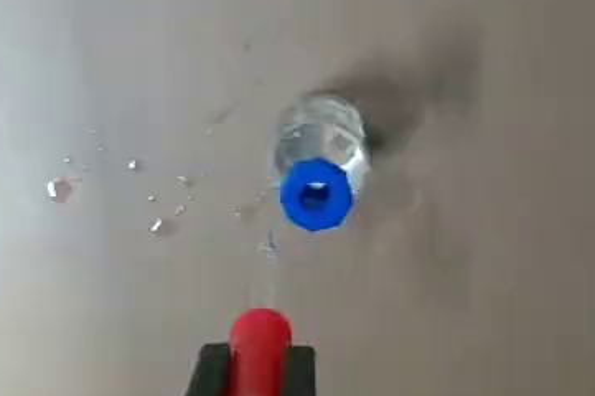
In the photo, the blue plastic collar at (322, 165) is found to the right of the gripper.
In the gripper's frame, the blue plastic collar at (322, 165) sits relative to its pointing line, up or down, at 3.0 centimetres up.
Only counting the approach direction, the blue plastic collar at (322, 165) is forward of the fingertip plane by 15.8 centimetres.
